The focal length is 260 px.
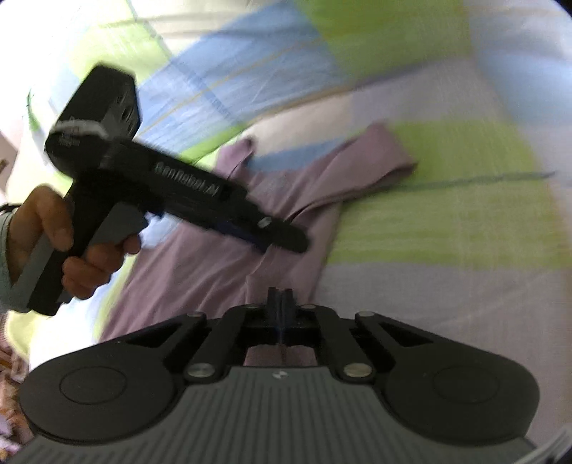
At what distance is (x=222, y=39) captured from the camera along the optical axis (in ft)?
0.891

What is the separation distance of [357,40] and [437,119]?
0.447 ft

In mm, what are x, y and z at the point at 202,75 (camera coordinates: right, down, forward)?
(-110, -215, 322)

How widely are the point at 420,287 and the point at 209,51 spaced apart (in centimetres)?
35.2

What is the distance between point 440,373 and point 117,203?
17.4cm

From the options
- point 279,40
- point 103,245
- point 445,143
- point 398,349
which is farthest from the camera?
point 279,40

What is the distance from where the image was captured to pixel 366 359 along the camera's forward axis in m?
0.060

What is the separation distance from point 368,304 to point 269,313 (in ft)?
0.238

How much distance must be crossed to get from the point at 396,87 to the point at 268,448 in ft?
1.091

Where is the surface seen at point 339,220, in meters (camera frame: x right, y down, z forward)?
(0.044, -0.006, 0.197)

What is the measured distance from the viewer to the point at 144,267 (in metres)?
0.304

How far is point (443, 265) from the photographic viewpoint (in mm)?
133

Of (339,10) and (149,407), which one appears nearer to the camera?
(149,407)

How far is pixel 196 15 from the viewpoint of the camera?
244 millimetres

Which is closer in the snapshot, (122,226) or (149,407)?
(149,407)

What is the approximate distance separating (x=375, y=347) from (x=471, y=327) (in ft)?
0.255

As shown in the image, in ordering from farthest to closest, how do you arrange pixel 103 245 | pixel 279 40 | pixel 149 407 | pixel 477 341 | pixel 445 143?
pixel 279 40
pixel 445 143
pixel 103 245
pixel 477 341
pixel 149 407

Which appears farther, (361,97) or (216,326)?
(361,97)

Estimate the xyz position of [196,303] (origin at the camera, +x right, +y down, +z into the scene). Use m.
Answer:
(-0.073, 0.066, 0.218)

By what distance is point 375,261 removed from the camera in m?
0.161

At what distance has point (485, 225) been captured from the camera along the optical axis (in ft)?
0.425

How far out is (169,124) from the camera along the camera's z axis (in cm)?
40.8

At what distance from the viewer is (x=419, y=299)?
12.9 centimetres
